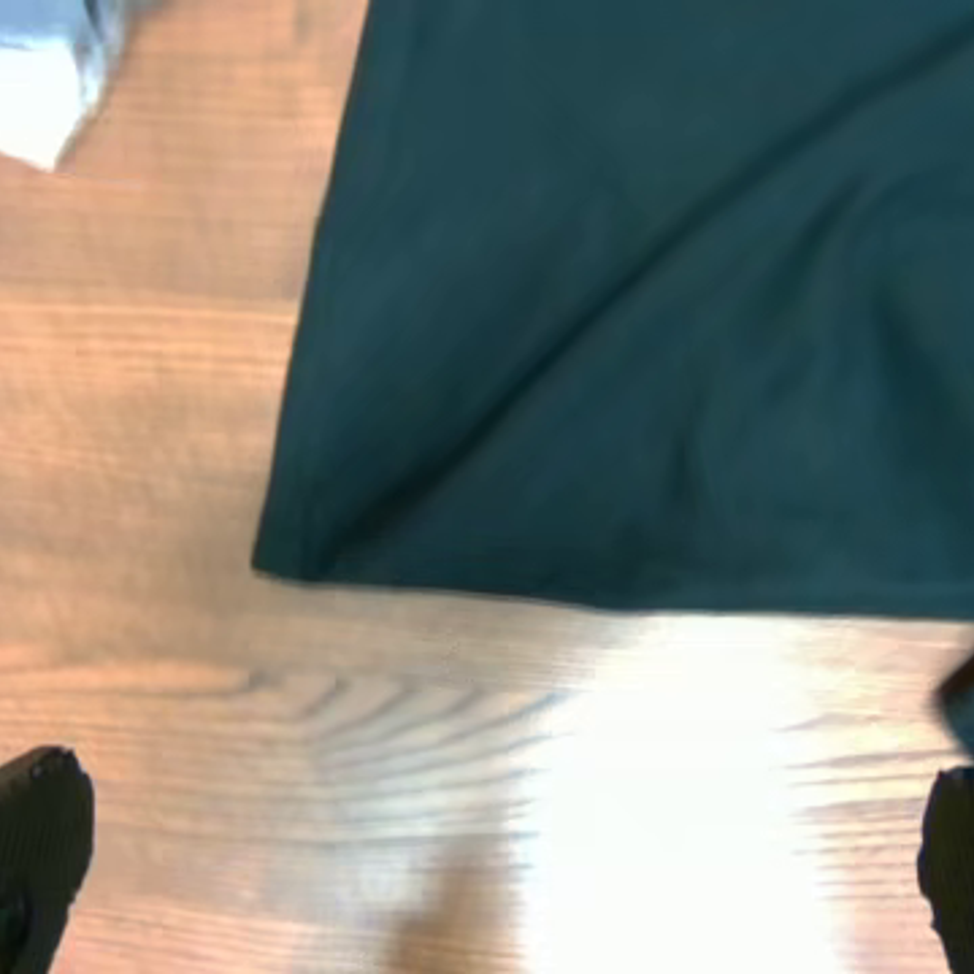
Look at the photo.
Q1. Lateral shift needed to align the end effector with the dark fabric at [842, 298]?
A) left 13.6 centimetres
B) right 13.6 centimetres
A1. B

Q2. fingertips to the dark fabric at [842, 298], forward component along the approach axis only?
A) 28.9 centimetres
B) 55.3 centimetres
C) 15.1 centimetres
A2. A

